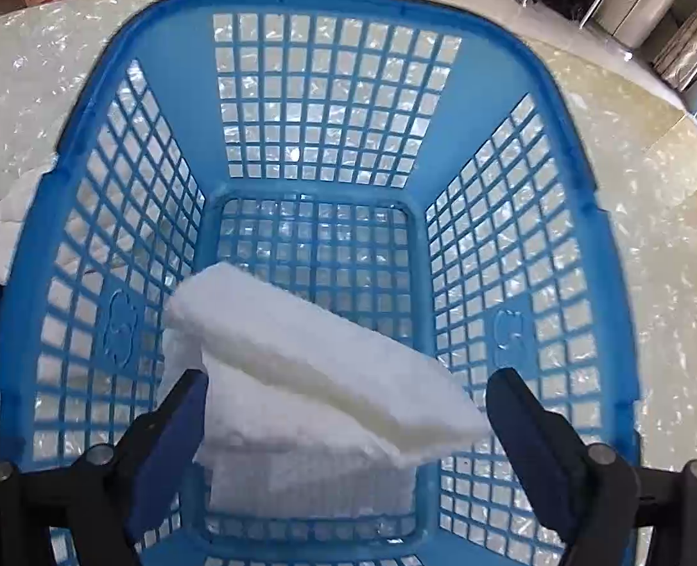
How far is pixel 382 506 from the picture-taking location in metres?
0.203

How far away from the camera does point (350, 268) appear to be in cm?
24.3

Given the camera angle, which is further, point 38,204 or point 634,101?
point 634,101

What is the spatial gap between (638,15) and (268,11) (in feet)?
5.966

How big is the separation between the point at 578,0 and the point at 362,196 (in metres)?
1.733

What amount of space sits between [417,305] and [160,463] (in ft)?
0.623

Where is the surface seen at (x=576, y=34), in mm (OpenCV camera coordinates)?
(936, -1004, 1175)

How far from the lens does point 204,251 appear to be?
232mm

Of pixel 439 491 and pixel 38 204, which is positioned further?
pixel 439 491

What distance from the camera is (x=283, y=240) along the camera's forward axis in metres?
0.242

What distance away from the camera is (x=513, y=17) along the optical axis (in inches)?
43.86

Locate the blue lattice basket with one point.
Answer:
[484,240]

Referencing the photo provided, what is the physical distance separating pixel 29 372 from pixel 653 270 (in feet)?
1.321

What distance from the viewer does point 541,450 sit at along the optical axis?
7.4 centimetres

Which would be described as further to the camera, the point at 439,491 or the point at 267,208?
the point at 267,208

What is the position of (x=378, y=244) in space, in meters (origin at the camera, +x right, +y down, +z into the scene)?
(0.019, -0.025, 0.250)

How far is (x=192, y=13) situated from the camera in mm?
131

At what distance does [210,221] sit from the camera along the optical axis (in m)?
0.239
